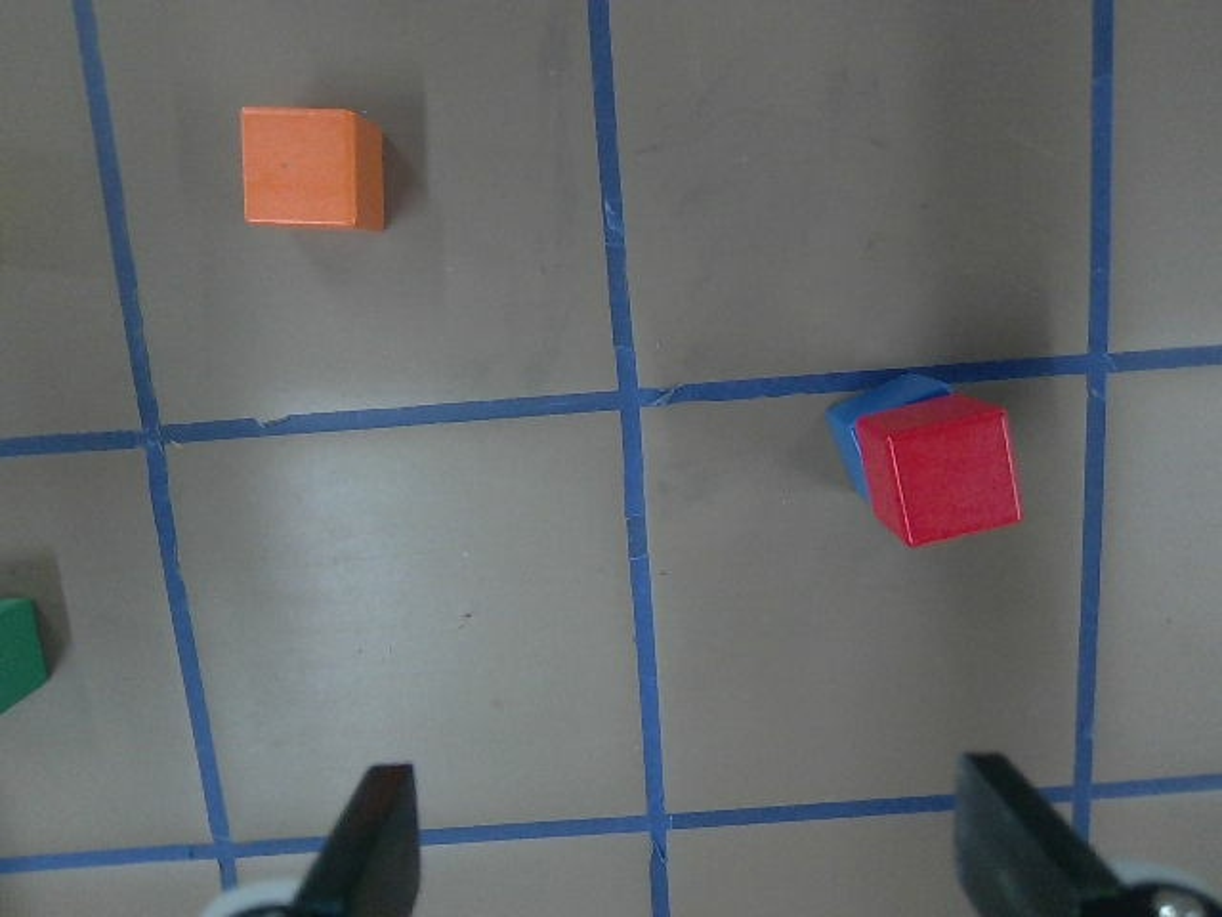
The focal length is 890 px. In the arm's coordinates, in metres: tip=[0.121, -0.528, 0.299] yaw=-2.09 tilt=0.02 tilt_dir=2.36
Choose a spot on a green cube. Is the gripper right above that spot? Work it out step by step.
Green cube: pixel (23, 667)
Where the gripper would land: (642, 496)
Offset right in the image ≈ -0.323 m
Offset up in the image ≈ -0.082 m
Image right, in the arm's axes = (cos(yaw), sin(yaw)) = (cos(-2.09), sin(-2.09)) = (-0.496, -0.868)
Image up, in the arm's axes = (-sin(yaw), cos(yaw)) = (0.868, -0.496)
Move = offset right * image right + offset up * image up = -0.323 * (-0.496, -0.868) + (-0.082) * (0.868, -0.496) = (0.089, 0.321) m
Target = tip + move = (0.121, -0.528) + (0.089, 0.321) = (0.210, -0.207) m
Distance to move = sqrt(0.089^2 + 0.321^2) = 0.333 m
Lined up (within 0.02 m)? 0.333 >= 0.02, so no
